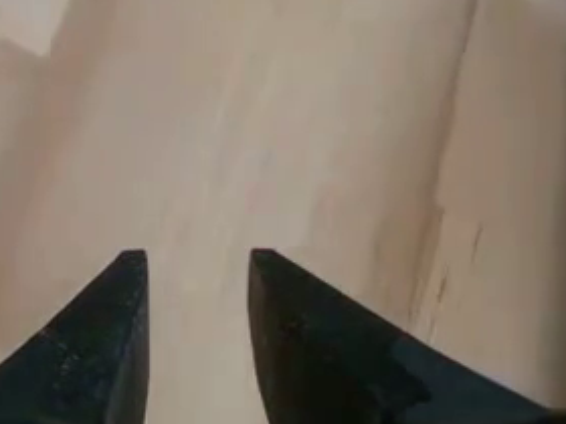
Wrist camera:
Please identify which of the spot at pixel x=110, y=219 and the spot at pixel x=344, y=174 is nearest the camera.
the spot at pixel x=110, y=219
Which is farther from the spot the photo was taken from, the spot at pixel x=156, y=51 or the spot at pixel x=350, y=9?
the spot at pixel x=350, y=9
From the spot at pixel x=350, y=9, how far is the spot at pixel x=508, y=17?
0.073 m
